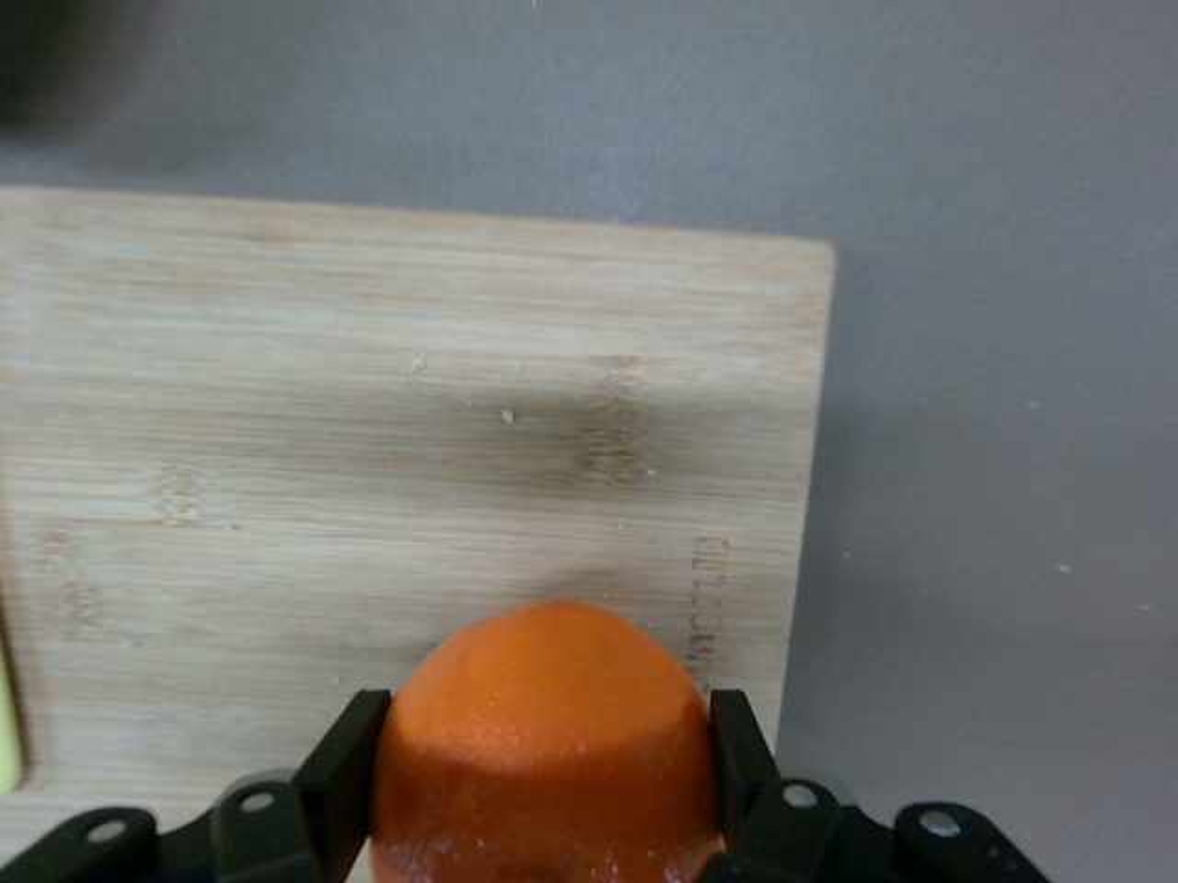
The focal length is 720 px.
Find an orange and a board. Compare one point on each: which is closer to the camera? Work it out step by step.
Orange: pixel (545, 758), depth ≈ 12.6 cm
Board: pixel (308, 436), depth ≈ 19.7 cm
Compare the depths: 12.6 < 19.7
Closer to the camera: orange
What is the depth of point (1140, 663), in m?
0.226
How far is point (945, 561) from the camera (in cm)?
21.8
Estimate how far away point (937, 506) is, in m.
0.214
